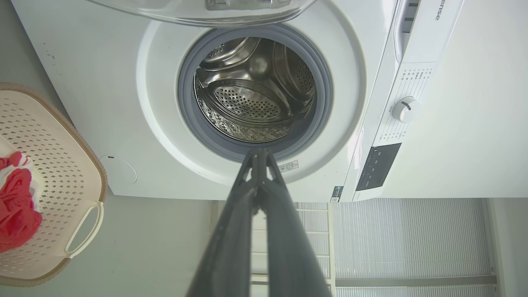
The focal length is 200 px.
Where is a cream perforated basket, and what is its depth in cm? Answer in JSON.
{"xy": [39, 132], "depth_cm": 36.5}
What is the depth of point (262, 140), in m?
0.560
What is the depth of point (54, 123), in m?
0.351
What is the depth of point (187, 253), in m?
1.273
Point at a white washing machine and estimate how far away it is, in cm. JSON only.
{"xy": [208, 109], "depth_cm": 51.9}
